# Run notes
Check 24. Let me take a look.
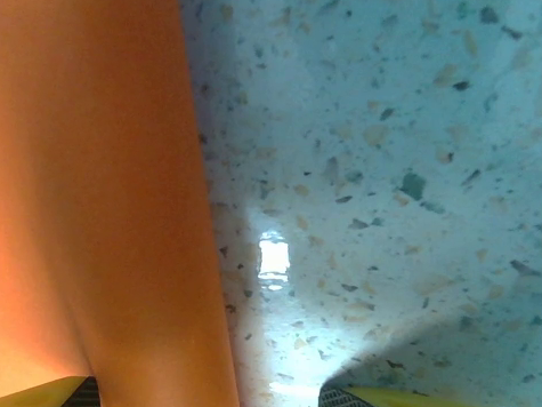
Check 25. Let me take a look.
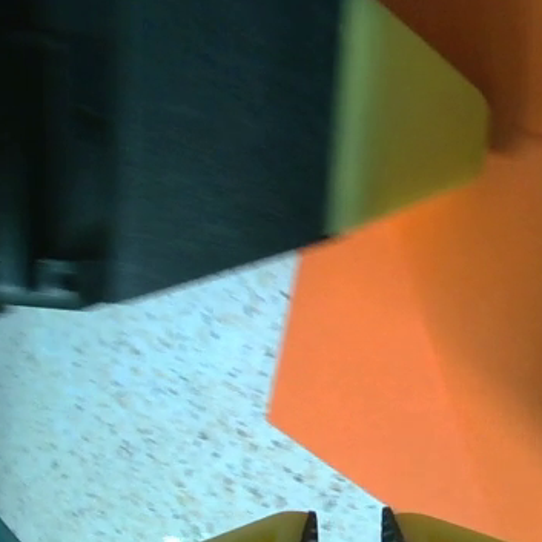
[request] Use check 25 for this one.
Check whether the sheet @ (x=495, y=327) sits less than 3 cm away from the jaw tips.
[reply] nope
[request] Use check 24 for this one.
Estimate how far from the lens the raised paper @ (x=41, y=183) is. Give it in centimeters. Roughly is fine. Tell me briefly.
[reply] The camera is 8 cm from the raised paper @ (x=41, y=183).
